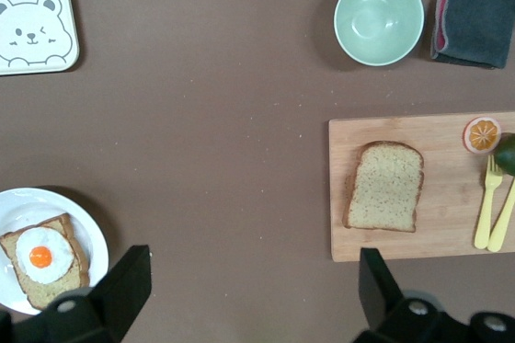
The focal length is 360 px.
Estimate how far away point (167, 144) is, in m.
0.56
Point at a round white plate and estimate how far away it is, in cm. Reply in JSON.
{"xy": [13, 210], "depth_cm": 56.3}
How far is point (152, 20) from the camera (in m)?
0.52
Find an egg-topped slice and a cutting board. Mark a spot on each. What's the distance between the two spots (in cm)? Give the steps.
Egg-topped slice: at (43, 251), depth: about 55.7 cm
Cutting board: at (448, 208), depth: about 56.6 cm
Difference in the image plane: about 64.6 cm
Depth difference = 56.6 - 55.7 = 0.9 cm
Straight-line distance = sqrt(difference in the image plane^2 + depth difference^2) = sqrt(64.6^2 + 0.9^2) = 64.6 cm
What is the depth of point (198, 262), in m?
0.60
